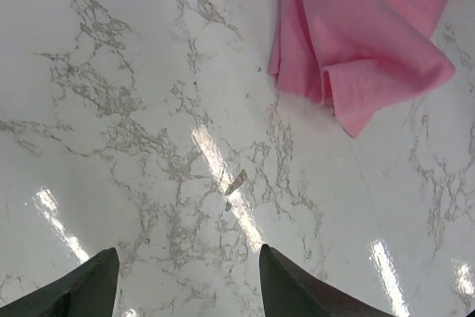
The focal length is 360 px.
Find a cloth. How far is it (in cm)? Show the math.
Pixel: (355, 51)
Opposite edges: (270, 61), (449, 61)
Apparent span = 449 − 270 = 179 px
Actual span ≈ 12.8 cm
Depth = focal length × actual span ÷ apparent span = 360 × 12.8 ÷ 179 = 25.7 cm
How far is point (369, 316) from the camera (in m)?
0.079
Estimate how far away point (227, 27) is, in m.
0.277
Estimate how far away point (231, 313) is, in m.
0.335
